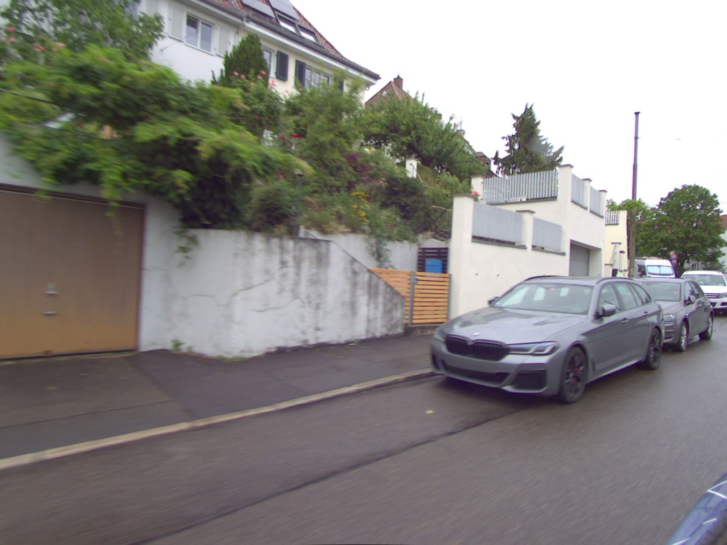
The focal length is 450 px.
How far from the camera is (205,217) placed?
7.61 m

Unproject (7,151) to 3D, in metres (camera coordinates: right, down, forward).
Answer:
(-4.78, -1.57, 5.99)

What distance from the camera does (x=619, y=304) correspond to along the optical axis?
644 cm

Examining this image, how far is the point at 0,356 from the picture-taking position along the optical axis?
6029 mm

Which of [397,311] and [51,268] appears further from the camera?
[397,311]

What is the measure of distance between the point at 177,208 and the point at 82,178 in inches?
55.8

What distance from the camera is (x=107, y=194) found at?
576cm

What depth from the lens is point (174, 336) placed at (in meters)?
7.39

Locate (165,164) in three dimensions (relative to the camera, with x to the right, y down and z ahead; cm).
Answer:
(-327, -171, 739)

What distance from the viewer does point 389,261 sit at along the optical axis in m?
10.7

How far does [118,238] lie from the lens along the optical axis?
7.01m

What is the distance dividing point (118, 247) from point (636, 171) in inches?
1148

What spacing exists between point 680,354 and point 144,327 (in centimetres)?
963

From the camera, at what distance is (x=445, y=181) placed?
1529cm

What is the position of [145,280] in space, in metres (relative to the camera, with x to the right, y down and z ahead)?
(-3.52, 0.12, 7.25)

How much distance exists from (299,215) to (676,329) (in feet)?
25.7

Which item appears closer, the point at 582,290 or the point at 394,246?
the point at 582,290

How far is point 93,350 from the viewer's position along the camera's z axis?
6.74 m

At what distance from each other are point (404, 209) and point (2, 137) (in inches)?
332

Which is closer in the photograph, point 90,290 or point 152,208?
point 90,290

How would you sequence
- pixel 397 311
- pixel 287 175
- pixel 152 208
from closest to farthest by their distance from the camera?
pixel 152 208 → pixel 397 311 → pixel 287 175

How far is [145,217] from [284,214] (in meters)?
3.10

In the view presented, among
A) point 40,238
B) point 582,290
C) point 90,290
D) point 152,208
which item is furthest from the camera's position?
point 582,290
